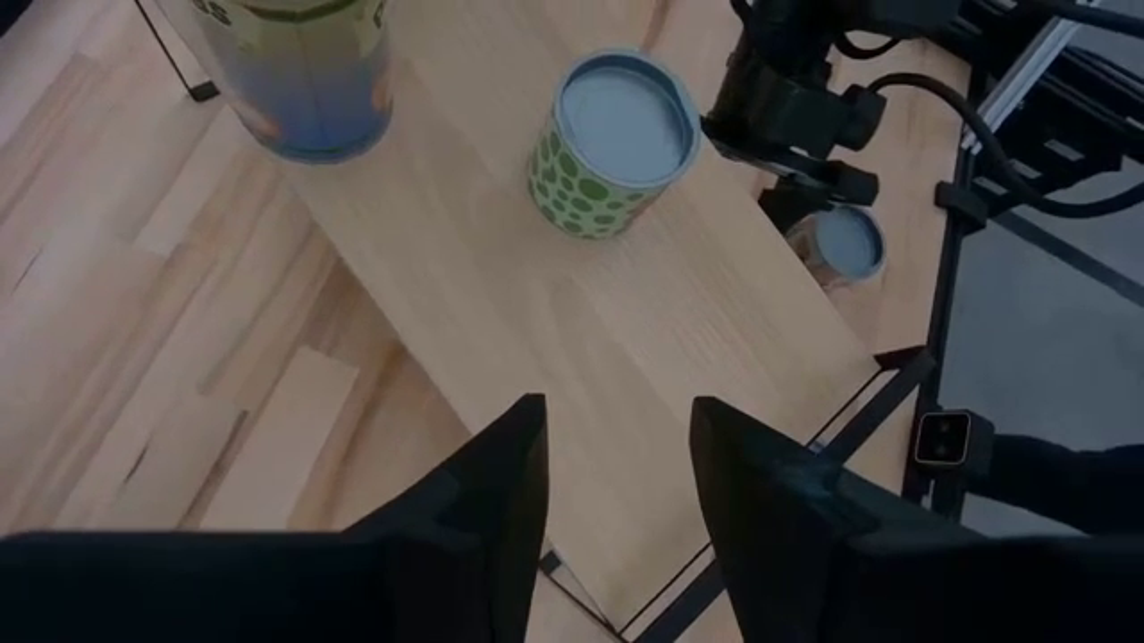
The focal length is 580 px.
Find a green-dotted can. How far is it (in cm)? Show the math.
Position in the image: (617, 149)
Edges: (540, 208), (672, 75)
Apparent size = sqrt((672 - 540)**2 + (208 - 75)**2) = 187 px
True size ~ 8.3 cm
Depth = focal length * true size / apparent size = 580 * 8.3 / 187 = 25.7 cm
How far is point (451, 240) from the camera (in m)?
0.266
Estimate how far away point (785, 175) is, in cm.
38.8
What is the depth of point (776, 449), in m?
0.082
